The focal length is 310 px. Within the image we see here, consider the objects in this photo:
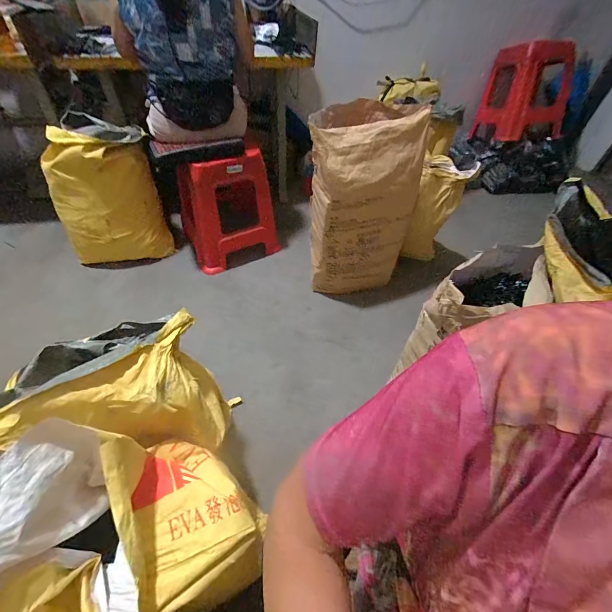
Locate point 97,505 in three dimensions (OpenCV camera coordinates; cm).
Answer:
(-33.8, 32.4, 50.9)

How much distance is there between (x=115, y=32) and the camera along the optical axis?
1.053 metres

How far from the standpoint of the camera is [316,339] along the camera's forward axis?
1.230 metres

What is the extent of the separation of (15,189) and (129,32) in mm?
1326

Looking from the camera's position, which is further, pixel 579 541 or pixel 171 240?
pixel 171 240

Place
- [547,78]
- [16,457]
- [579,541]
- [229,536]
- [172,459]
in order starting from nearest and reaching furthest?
1. [579,541]
2. [16,457]
3. [229,536]
4. [172,459]
5. [547,78]

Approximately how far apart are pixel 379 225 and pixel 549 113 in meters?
1.579

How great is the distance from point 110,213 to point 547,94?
237.1 cm

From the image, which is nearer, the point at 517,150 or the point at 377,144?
the point at 377,144

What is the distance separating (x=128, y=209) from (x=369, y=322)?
3.693 ft

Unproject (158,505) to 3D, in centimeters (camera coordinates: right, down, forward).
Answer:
(-25.6, 34.8, 54.6)

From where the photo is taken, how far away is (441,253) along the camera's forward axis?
1.562 metres

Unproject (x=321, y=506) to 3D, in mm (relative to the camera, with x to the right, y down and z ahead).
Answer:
(12, 152, 238)

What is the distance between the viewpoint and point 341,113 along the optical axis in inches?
43.08

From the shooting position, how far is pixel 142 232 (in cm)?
142.3

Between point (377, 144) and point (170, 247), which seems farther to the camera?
point (170, 247)

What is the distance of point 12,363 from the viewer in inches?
59.35

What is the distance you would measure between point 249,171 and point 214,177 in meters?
0.142

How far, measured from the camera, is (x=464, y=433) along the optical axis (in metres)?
0.153

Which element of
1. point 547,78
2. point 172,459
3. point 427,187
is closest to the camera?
point 172,459

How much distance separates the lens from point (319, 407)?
1.141 meters

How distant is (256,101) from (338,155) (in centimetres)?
96.7

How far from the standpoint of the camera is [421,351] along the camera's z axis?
0.926m
